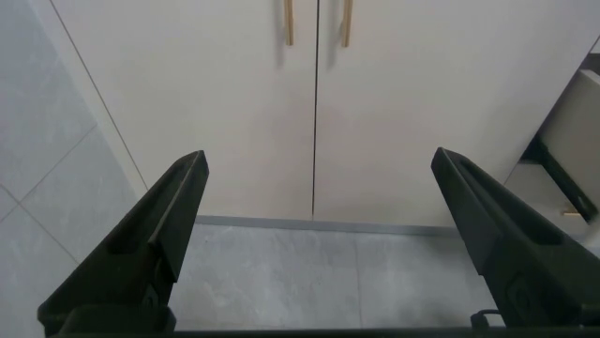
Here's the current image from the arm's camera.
[INFO] the spot at pixel (x=378, y=232) depth estimate: 0.86 meters
[INFO] depth at the spot at pixel (x=517, y=53): 0.46 meters
[INFO] Euclidean distance the spot at pixel (x=313, y=64) to the spot at pixel (x=23, y=307): 0.58 meters
[INFO] the spot at pixel (x=333, y=104) z distance from camera: 0.53 meters
